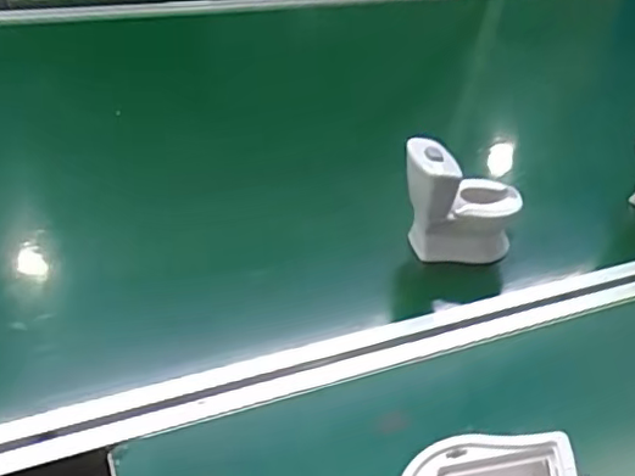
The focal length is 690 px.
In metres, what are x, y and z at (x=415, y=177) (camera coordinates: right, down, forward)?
(0.081, -0.050, 0.570)

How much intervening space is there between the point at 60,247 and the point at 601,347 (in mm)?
839

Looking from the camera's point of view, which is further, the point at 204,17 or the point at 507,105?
the point at 507,105

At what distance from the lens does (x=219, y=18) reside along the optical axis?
1.13 meters

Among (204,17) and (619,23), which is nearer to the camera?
(204,17)

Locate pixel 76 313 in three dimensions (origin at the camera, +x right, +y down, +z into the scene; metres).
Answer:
(-0.392, 0.123, 1.154)

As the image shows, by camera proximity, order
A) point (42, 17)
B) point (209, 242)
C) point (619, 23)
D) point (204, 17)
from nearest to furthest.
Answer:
1. point (42, 17)
2. point (204, 17)
3. point (209, 242)
4. point (619, 23)

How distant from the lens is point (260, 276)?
1.56 meters

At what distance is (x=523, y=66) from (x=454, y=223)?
1.13m

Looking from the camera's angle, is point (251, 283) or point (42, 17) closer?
point (42, 17)

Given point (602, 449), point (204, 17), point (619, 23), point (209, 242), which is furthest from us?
point (619, 23)

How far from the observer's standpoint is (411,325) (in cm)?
52.5

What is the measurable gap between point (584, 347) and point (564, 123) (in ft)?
4.50

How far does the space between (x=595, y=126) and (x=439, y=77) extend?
0.59 metres

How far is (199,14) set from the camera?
1109 mm

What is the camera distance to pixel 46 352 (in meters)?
1.16

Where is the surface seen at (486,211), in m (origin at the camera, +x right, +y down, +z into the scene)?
(0.144, -0.023, 0.583)

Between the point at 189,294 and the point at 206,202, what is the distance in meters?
0.24

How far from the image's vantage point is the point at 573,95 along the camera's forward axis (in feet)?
5.68

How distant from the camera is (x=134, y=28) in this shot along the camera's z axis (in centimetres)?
114.1

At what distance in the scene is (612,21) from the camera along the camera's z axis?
5.292ft

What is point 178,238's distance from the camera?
138.8 centimetres

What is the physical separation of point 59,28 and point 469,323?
2.595 ft
